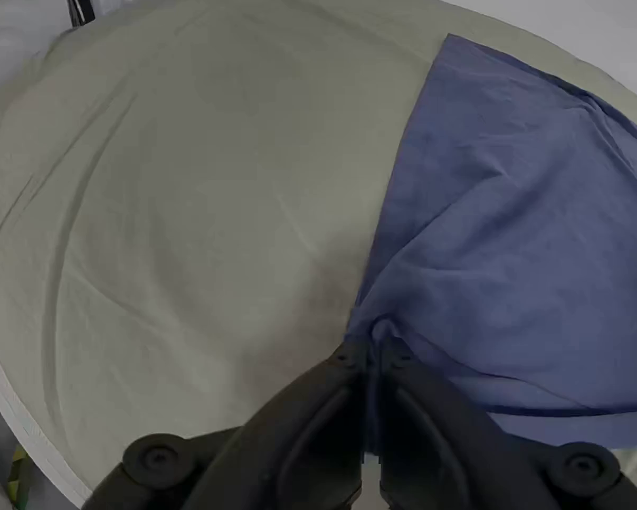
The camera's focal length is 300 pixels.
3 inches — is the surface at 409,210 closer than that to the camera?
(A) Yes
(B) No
(B) No
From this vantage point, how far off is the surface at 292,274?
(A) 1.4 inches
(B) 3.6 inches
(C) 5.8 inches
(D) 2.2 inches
(C) 5.8 inches
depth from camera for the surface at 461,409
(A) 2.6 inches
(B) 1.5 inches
(A) 2.6 inches
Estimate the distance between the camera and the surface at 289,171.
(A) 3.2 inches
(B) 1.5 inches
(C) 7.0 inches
(C) 7.0 inches
